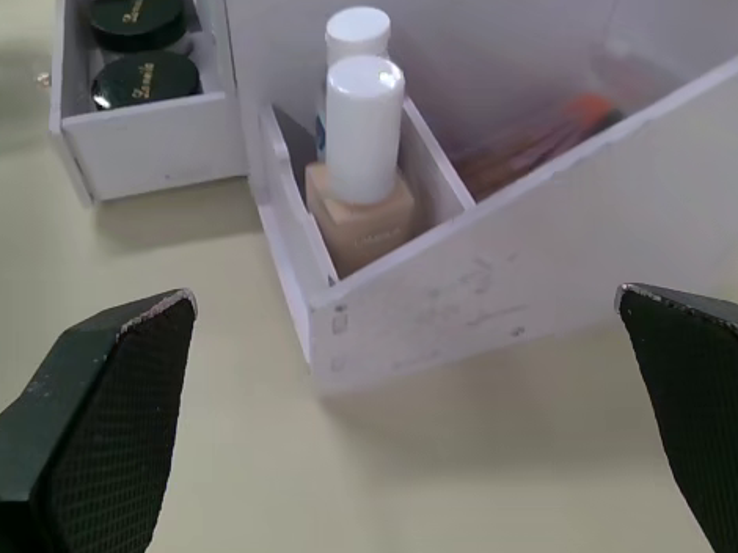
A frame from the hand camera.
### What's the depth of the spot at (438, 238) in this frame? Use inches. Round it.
About 8 in.

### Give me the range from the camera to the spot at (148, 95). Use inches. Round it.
About 12 in.

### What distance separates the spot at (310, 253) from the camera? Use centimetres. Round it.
About 22 cm.

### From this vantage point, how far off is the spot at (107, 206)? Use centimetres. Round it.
About 31 cm.

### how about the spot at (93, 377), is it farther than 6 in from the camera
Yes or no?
No.

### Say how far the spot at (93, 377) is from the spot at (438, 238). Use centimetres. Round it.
About 14 cm.

